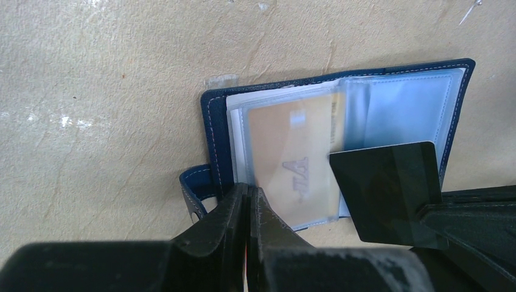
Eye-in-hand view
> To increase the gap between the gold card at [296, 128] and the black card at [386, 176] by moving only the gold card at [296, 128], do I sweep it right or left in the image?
Left
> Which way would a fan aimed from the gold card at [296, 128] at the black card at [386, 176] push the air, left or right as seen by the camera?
Right
